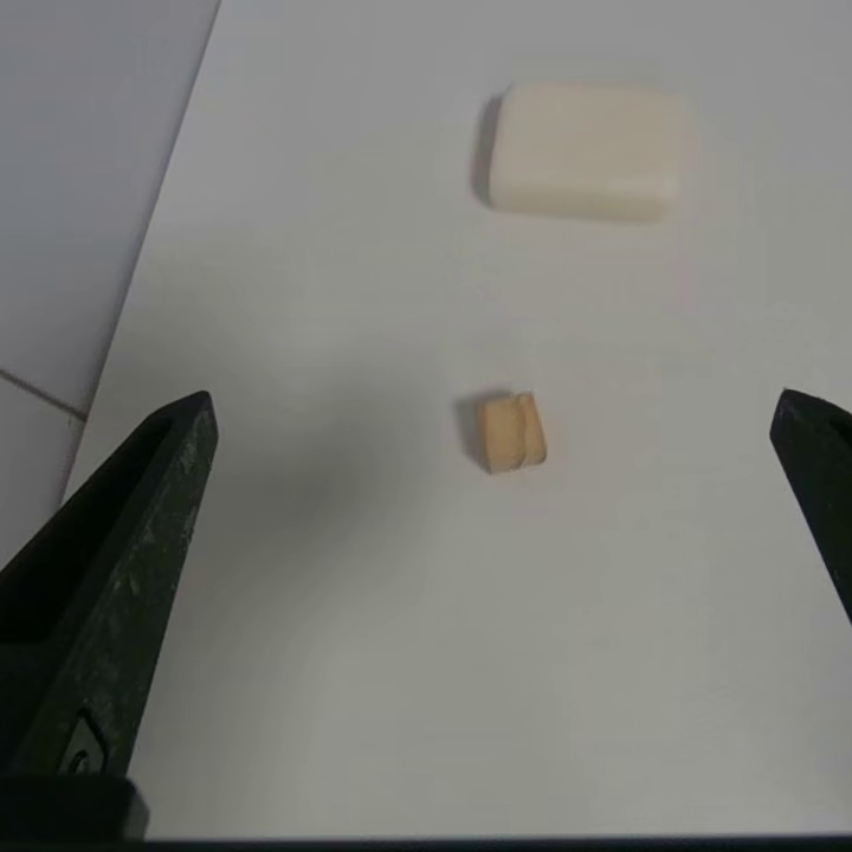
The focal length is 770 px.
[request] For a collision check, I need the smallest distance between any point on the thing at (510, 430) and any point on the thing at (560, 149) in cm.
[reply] About 9.4 cm
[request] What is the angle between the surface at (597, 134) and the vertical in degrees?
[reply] About 89 degrees
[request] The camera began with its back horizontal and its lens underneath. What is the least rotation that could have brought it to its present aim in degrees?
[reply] About 17 degrees
